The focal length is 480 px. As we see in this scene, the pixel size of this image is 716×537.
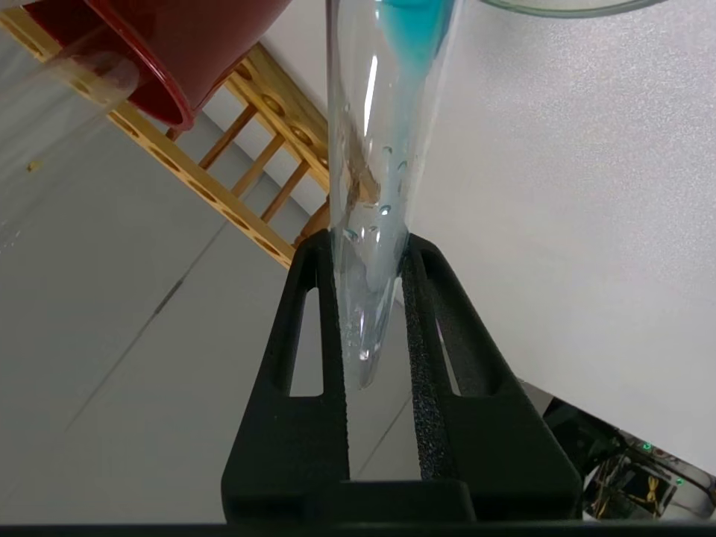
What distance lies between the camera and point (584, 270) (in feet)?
0.926

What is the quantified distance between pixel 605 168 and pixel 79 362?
0.500 metres

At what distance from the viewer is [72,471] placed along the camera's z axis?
49.9 centimetres

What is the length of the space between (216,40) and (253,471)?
12.3 centimetres

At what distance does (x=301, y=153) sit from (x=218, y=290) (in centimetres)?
25.6

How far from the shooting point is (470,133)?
0.234m

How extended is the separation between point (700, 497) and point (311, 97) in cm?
292.9

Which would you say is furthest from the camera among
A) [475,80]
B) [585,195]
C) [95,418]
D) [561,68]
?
[95,418]

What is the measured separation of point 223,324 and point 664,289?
17.80 inches

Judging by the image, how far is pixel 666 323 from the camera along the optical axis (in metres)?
0.275

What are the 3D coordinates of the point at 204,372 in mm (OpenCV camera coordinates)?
(-184, 125, 567)

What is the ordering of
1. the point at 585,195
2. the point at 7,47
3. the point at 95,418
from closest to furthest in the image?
1. the point at 585,195
2. the point at 7,47
3. the point at 95,418

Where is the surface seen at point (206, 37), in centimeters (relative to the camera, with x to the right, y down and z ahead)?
(-4.4, -6.7, 13.5)

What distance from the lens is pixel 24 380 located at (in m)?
0.454

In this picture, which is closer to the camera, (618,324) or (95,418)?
(618,324)

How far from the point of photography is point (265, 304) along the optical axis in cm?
59.4

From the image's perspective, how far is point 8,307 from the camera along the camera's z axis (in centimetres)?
43.2

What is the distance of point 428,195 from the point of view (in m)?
0.324

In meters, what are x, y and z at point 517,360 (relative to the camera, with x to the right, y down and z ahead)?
(0.186, 0.107, 0.573)

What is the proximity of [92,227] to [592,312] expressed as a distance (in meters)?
0.444

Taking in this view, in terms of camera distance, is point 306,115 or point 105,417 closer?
point 306,115

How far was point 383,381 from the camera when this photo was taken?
730mm
